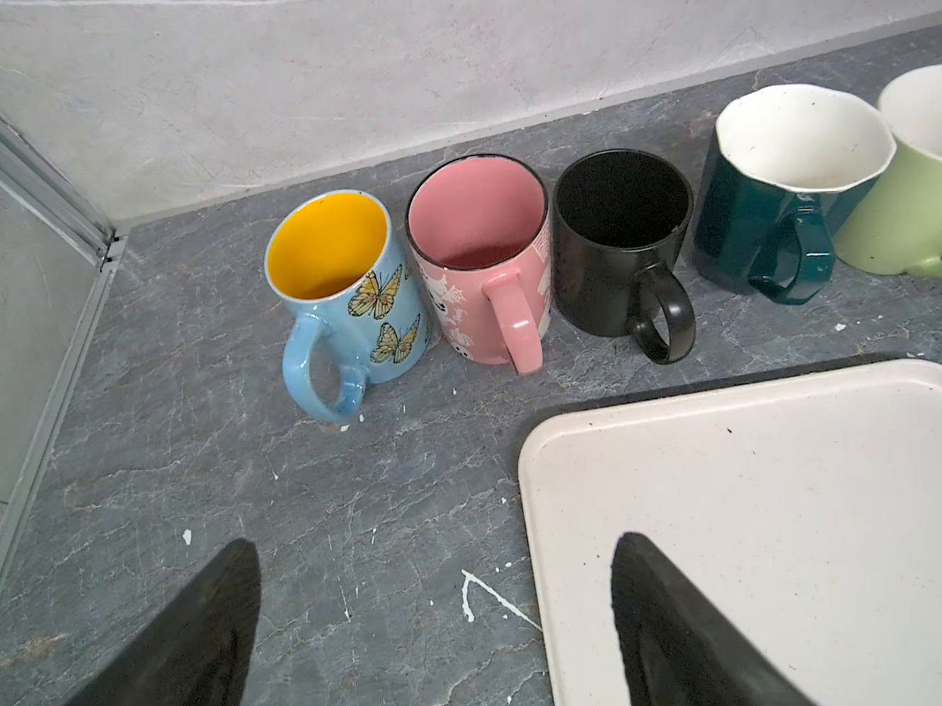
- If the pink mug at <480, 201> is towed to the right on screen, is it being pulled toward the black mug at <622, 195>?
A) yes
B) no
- A
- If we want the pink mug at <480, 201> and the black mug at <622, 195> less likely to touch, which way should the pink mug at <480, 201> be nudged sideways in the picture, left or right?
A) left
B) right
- A
